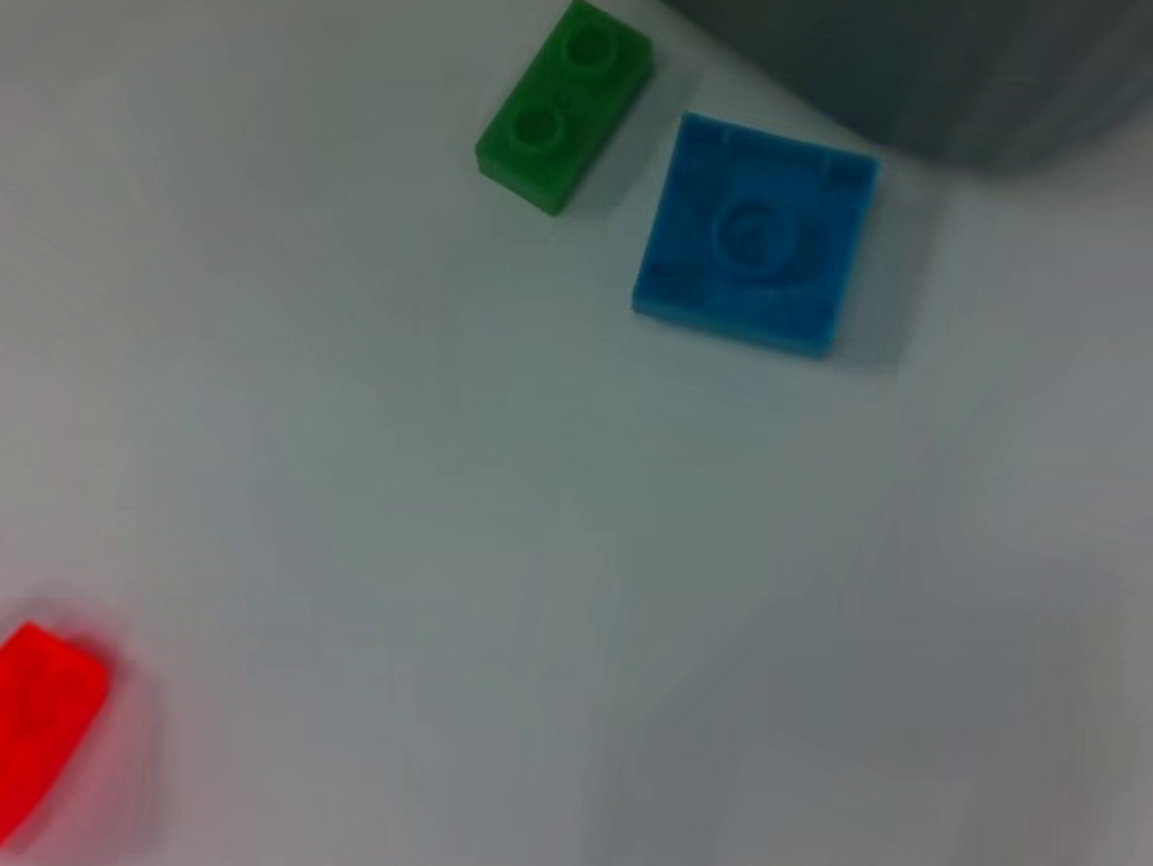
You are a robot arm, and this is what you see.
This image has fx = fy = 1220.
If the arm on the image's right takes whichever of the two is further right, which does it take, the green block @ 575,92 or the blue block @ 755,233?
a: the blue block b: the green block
a: the blue block
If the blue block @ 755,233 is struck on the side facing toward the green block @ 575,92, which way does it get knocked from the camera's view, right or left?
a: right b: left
a: right
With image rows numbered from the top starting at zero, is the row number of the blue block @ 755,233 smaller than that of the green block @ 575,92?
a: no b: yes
a: no
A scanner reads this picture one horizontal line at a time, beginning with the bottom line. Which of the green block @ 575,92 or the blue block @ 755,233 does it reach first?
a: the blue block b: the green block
a: the blue block
